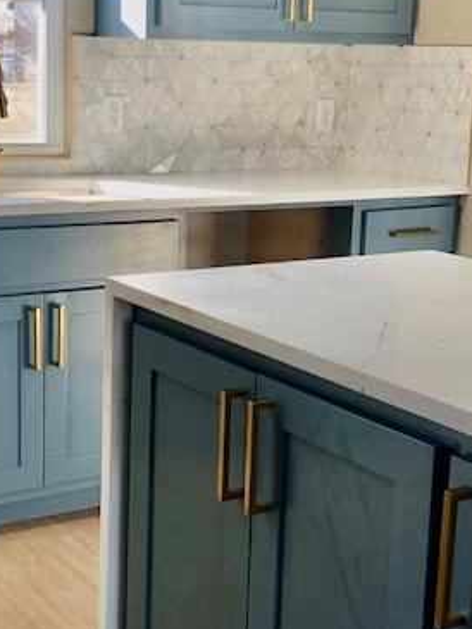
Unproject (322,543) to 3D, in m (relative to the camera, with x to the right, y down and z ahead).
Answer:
(0.12, 0.32, 1.64)

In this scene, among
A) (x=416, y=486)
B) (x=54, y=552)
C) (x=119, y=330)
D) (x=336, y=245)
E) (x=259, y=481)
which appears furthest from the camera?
(x=336, y=245)

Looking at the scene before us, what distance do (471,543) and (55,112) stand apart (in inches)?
103

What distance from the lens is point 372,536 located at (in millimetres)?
1545

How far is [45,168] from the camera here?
368 cm

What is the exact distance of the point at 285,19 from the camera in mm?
3763

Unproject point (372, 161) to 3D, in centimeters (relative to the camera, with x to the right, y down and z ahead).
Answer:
(50, -56, 429)

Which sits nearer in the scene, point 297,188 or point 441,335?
point 441,335

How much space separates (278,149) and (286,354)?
267 centimetres

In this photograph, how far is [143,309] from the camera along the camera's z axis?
6.62 ft

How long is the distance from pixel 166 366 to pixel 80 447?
142cm

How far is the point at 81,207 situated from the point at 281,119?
1.29 metres

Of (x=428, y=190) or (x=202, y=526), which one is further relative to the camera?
(x=428, y=190)

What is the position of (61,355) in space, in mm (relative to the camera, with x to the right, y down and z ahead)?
(-476, 112, 3193)

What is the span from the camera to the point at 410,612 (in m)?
1.48

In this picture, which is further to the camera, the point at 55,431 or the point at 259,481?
the point at 55,431

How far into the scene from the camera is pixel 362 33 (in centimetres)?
394

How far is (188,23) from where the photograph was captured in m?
3.55

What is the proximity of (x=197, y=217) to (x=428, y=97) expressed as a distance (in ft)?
2.98

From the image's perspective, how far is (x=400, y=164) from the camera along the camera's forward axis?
417cm

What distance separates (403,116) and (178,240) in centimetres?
121

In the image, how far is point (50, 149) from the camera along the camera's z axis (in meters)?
3.70

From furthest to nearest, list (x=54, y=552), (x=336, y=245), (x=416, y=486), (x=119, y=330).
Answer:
(x=336, y=245)
(x=54, y=552)
(x=119, y=330)
(x=416, y=486)
